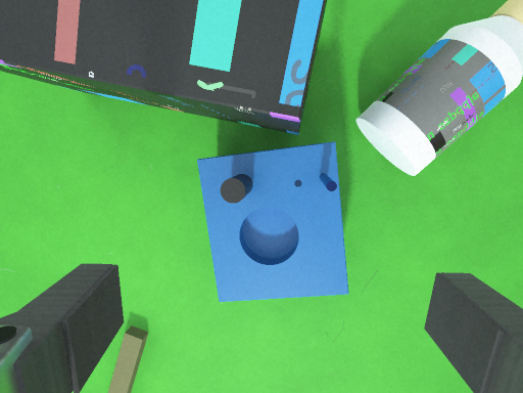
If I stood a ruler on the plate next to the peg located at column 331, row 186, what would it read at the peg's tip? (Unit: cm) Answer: ~4.6 cm.
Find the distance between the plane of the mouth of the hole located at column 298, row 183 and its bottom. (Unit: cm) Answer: ~0.3 cm.
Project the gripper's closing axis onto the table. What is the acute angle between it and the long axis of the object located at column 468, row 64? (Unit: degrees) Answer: ~47 degrees.
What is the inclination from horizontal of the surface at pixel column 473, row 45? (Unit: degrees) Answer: ~29 degrees.
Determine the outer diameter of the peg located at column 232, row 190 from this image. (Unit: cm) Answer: ~1.4 cm.
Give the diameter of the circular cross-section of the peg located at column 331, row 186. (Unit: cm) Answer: ~0.5 cm.
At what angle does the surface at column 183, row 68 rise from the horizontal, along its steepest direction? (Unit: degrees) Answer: ~0 degrees.
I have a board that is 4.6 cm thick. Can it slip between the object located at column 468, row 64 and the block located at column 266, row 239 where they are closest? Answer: No.
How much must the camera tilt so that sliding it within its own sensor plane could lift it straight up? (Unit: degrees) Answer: ~79 degrees.
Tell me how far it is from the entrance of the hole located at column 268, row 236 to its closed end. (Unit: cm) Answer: ~1.2 cm.
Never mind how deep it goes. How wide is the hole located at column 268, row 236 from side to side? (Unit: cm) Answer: ~3.9 cm.
